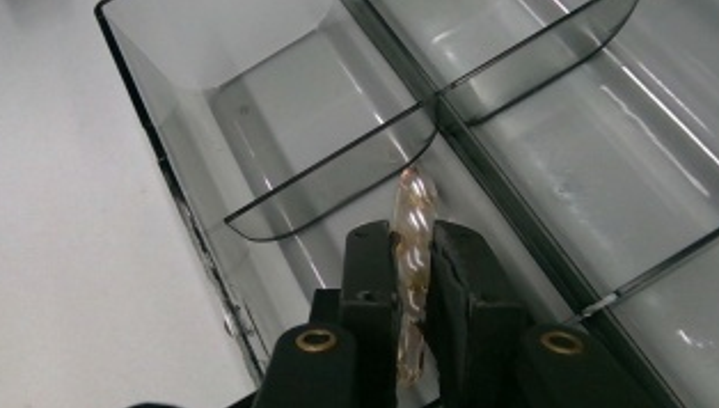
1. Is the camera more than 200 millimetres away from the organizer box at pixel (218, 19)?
no
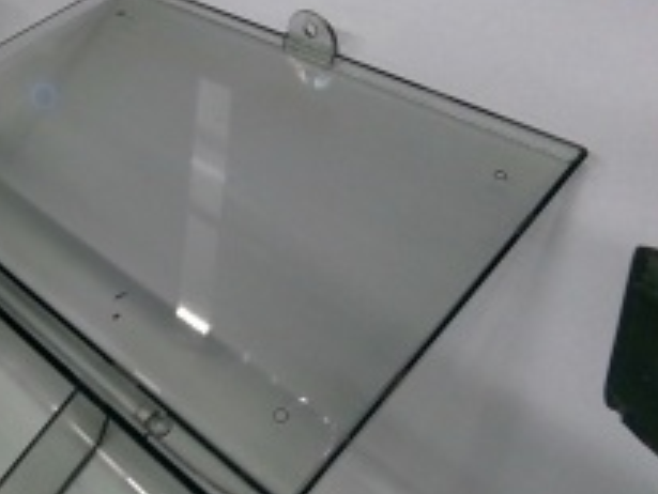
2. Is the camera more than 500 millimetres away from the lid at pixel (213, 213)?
no
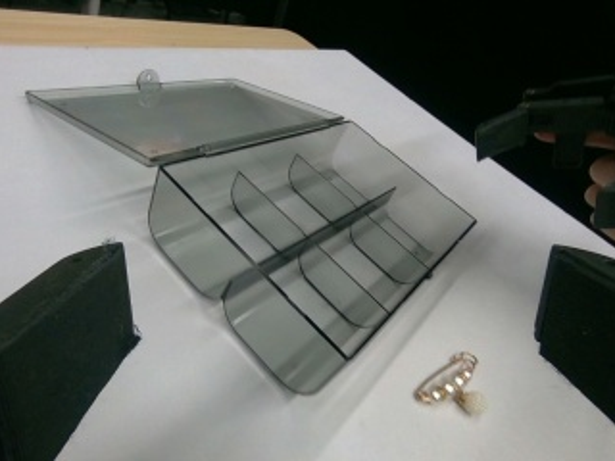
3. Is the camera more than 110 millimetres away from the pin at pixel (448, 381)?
yes
